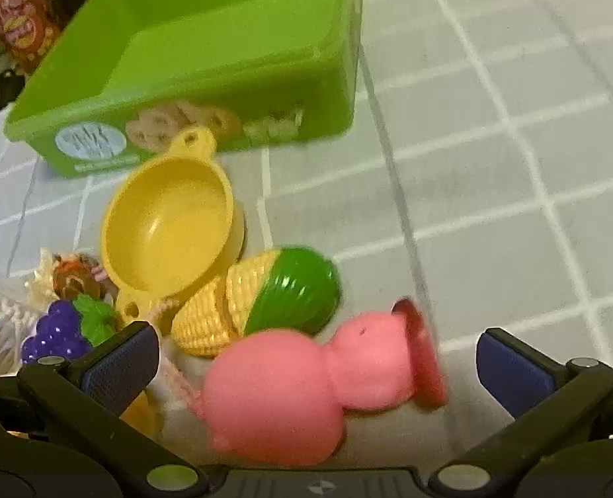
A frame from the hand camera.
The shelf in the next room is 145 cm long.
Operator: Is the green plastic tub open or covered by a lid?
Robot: Open, with no lid on
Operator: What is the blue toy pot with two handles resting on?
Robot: The toy pot is yellow, not blue, and it is resting on a grey cloth with a grid of lines.
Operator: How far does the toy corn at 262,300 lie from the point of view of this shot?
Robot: 201 mm.
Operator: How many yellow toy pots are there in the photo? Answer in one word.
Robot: One
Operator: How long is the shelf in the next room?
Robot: The shelf in the next room is 145 cm long.
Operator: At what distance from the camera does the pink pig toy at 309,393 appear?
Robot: 165 mm.
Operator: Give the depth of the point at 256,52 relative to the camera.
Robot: 361 mm.
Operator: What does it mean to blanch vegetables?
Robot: Boil briefly, then cool in ice water
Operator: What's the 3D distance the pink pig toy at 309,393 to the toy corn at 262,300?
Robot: 49 mm.
